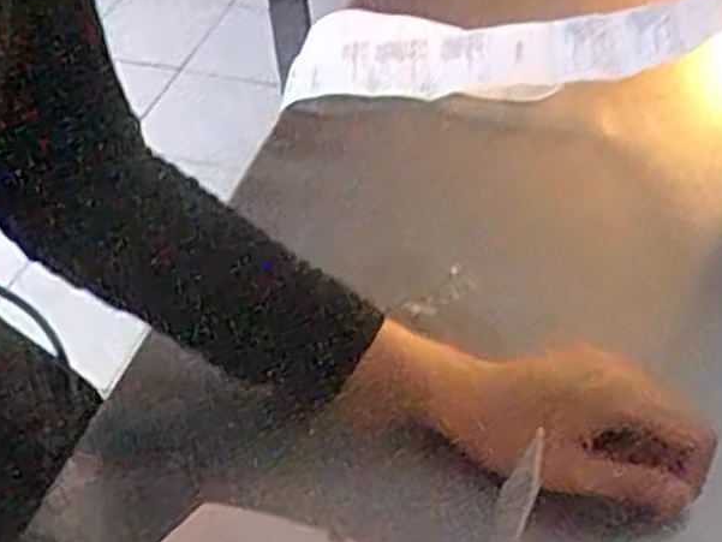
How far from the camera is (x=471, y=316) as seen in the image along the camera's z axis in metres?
0.56

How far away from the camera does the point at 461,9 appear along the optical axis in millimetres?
1214

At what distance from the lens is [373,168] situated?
658mm

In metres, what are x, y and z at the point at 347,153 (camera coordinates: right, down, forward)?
(-0.009, -0.083, 0.669)

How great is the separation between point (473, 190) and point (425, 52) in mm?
139

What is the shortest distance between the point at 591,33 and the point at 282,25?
0.43 meters

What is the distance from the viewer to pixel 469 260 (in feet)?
1.96

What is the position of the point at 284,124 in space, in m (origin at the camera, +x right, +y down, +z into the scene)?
(-0.057, -0.109, 0.704)

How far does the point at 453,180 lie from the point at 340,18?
194mm

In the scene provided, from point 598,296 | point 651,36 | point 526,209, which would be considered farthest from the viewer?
point 651,36

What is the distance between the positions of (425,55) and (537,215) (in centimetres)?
16.7

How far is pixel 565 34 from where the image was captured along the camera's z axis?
2.371 ft

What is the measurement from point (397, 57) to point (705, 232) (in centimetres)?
26.2

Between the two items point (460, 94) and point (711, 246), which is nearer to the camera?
point (711, 246)

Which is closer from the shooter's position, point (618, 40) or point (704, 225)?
point (704, 225)

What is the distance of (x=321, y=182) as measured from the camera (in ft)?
2.19

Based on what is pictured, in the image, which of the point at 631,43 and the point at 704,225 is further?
the point at 631,43

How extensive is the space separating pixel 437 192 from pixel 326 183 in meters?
0.08

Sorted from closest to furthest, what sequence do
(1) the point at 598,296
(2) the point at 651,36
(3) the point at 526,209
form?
(1) the point at 598,296
(3) the point at 526,209
(2) the point at 651,36

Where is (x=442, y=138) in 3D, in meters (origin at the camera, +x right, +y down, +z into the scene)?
(0.059, -0.095, 0.682)

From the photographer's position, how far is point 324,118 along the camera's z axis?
693mm

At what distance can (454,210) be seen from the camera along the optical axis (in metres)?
0.63

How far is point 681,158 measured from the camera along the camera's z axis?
699mm
